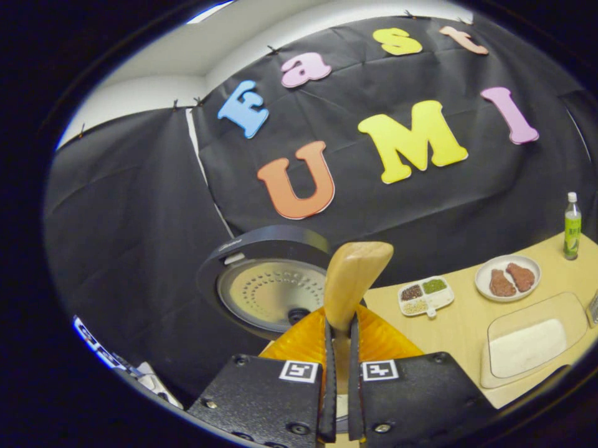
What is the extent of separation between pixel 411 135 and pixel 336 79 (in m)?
0.42

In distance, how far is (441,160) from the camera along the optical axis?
56.0cm

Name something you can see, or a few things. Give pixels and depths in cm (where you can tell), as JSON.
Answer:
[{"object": "green bottle", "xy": [572, 226]}, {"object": "spoon", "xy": [352, 280], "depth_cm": 9.9}, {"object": "small divided dish", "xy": [426, 295], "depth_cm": 45.9}, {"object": "lid", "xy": [271, 289]}]

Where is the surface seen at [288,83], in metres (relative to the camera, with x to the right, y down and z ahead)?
(-0.087, -0.685, 0.652)

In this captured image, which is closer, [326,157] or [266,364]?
[266,364]

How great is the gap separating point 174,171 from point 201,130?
25.8cm

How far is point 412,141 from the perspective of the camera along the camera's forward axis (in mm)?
592

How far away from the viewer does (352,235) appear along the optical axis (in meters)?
0.73

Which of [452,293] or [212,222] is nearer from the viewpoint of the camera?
[452,293]

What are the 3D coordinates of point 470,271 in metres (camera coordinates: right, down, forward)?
(0.540, 0.177, 0.445)

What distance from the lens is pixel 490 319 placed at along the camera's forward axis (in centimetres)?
23.9

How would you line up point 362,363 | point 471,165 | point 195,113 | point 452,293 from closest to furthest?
point 362,363
point 452,293
point 471,165
point 195,113

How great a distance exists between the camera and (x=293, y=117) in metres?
0.69

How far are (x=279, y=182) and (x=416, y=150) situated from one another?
0.54 m

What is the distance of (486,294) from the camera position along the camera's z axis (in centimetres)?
30.7

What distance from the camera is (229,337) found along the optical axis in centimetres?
89.7

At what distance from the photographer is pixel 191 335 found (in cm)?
76.0

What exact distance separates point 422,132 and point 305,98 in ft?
1.61
